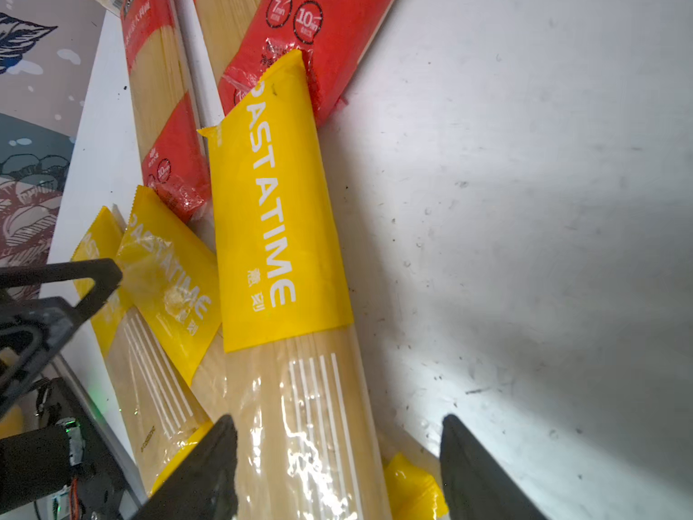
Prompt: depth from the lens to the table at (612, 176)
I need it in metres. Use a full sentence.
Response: The table at (612, 176) appears at a camera distance of 0.130 metres.

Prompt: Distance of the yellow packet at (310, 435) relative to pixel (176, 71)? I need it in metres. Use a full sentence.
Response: distance from pixel (176, 71) to the yellow packet at (310, 435) is roughly 0.315 metres

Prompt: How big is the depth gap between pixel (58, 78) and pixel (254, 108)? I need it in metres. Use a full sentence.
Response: Seen from the camera, pixel (58, 78) lies further off than pixel (254, 108) by about 0.286 metres.

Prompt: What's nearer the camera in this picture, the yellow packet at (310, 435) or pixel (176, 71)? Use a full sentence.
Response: Of the yellow packet at (310, 435) and pixel (176, 71), the shallower in depth is the yellow packet at (310, 435).

